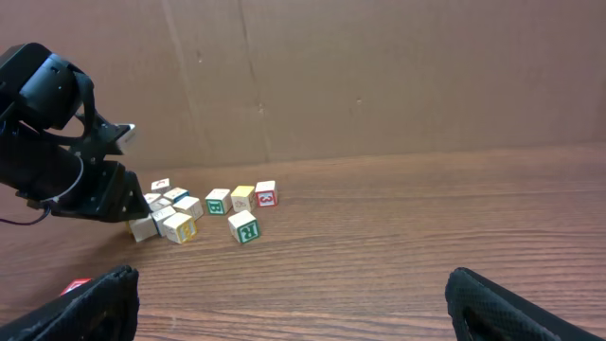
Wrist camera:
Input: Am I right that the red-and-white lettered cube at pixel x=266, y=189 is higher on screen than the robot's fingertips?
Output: Yes.
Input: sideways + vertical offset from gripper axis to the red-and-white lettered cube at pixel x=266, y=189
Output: It's 55 mm to the left and 159 mm down in the gripper's frame.
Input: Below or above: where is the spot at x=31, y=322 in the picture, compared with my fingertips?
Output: The spot at x=31, y=322 appears below the fingertips in the picture.
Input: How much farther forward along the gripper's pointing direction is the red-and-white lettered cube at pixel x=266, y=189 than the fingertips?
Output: 354 mm forward.
